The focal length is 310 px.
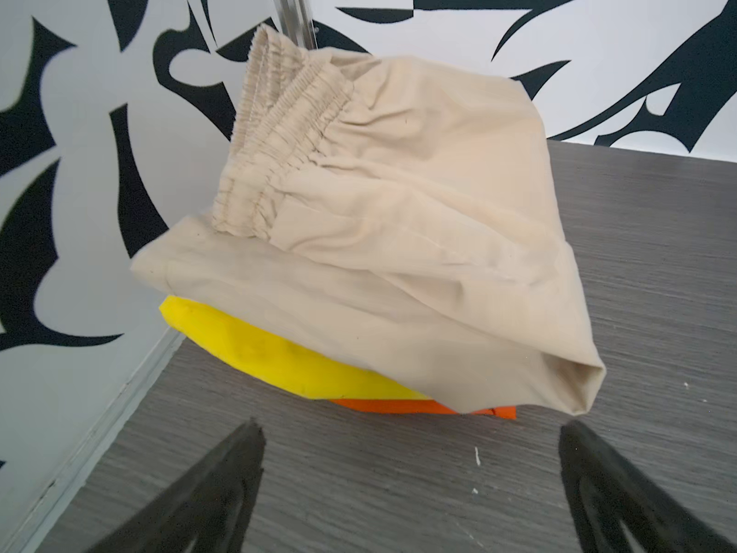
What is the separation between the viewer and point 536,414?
0.203 metres

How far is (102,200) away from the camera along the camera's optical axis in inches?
10.80

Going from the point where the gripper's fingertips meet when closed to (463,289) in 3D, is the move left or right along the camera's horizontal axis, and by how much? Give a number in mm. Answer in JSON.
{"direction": "right", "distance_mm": 39}

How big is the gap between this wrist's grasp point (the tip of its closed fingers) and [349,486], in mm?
130

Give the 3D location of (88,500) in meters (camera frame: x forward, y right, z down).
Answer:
(0.220, -0.170, 0.129)

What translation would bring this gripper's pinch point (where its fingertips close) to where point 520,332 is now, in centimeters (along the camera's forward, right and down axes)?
(5.2, 6.5, -2.2)

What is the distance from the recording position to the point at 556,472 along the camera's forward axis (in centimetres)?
18.4

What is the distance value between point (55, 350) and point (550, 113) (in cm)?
56.4

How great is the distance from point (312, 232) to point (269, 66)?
120mm

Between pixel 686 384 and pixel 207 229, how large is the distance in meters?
0.348

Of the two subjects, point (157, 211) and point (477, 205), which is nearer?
point (477, 205)

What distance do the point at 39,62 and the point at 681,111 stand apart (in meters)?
0.614

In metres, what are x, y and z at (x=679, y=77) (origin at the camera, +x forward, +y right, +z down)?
(0.313, 0.368, -0.220)

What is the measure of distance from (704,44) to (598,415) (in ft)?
1.315

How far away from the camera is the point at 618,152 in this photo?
35.0 centimetres

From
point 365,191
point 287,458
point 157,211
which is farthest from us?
point 157,211

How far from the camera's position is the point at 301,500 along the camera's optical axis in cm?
20.0

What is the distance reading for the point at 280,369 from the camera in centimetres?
20.7

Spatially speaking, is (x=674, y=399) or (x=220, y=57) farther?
(x=220, y=57)

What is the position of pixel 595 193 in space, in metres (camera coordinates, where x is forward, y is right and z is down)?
(0.316, 0.257, -0.088)

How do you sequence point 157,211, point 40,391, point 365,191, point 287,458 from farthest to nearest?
point 157,211
point 40,391
point 287,458
point 365,191

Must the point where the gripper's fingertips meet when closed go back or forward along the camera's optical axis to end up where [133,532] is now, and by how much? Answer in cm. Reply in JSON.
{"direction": "back", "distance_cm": 3.1}

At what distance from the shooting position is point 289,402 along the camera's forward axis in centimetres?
23.5

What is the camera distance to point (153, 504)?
70mm

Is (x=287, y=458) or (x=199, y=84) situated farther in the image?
(x=199, y=84)

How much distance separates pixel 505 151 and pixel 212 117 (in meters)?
0.306

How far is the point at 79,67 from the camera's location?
24.3 centimetres
